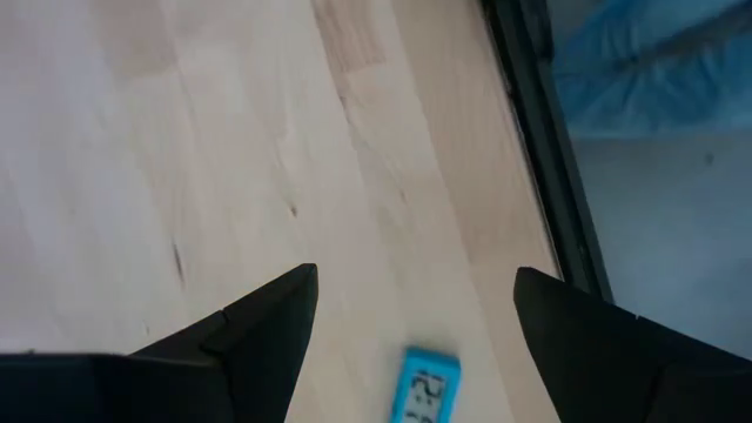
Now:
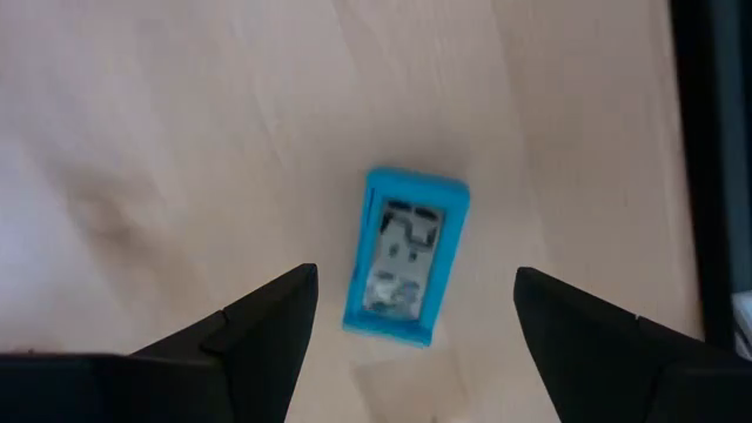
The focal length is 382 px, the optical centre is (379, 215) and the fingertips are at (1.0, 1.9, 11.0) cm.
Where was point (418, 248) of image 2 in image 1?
[432, 397]
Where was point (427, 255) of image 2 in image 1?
[437, 401]
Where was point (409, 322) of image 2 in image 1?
out of view
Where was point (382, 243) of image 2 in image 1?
[411, 394]
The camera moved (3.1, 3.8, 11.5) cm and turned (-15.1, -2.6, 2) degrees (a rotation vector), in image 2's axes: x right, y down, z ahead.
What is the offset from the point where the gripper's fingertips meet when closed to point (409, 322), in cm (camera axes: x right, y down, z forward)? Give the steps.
In image 1: out of view, so can't triangulate
Depth by eye ~ 14.6 cm
Right of the camera = (x - centre x) * depth / focal length = (409 - 379) * 14.6 / 382 = 1.1 cm
Down from the camera = (y - centre y) * depth / focal length = (322 - 215) * 14.6 / 382 = 4.1 cm
Offset = (right, down, depth) - fingertips = (1.1, 4.1, 14.6) - (1.0, 1.9, 11.0) = (0.1, 2.2, 3.6) cm
If I closed now, would that point be between the fingertips? no
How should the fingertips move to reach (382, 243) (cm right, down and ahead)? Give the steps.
In image 1: (411, 394)
Lens distortion: small
Corrected for the turn = (411, 394) rotated by (15.1, 2.6, -2) degrees = (429, 282)
Shift in x = 429 - 382 = 47 px
Pixels from centre = 429 - 379 = 50 px
Depth = (focal length * move right - pixels from centre * move ahead) / shift = (382 * 3.1 - 50 * 11.5) / 47 = (1184.2 - 575) / 47 = 609.2 / 47 = 13.0 cm
Right of the camera = (x - centre x) * depth / focal length = (382 - 379) * 13.0 / 382 = 0.1 cm
Down from the camera = (y - centre y) * depth / focal length = (243 - 215) * 13.0 / 382 = 1.0 cm
Offset = (right, down, depth) - fingertips = (0.1, 1.0, 13.0) - (1.0, 1.9, 11.0) = (-0.9, -0.9, 2.0) cm
If I closed now, would that point be between the fingertips? no
